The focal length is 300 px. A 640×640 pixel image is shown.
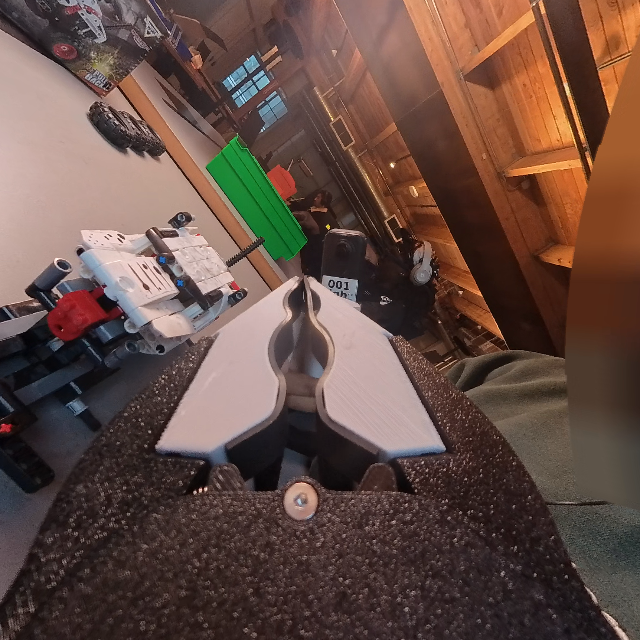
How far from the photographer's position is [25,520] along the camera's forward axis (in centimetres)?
11.8

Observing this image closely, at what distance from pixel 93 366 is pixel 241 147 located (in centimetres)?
70.7

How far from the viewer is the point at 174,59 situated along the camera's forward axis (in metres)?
2.758

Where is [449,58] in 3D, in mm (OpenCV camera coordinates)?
(1390, -2810, 3205)

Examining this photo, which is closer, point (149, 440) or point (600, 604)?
point (149, 440)

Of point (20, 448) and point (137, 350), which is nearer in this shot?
point (20, 448)

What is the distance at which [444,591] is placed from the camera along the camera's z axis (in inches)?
1.73

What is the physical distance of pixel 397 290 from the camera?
8.839 ft

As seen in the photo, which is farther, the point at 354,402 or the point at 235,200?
the point at 235,200

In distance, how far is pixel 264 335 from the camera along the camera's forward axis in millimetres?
97

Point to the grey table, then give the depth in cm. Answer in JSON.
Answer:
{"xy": [30, 188], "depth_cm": 21.8}

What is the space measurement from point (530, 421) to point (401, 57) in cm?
459.3

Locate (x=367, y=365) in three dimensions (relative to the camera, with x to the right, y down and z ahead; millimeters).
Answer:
(14, 13, 87)

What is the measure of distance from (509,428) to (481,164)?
422.7cm

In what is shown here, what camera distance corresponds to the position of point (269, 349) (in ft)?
0.298

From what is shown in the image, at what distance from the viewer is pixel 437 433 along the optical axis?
0.070m

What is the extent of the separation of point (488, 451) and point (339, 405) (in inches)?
1.31

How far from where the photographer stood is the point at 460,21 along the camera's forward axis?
3.101 meters
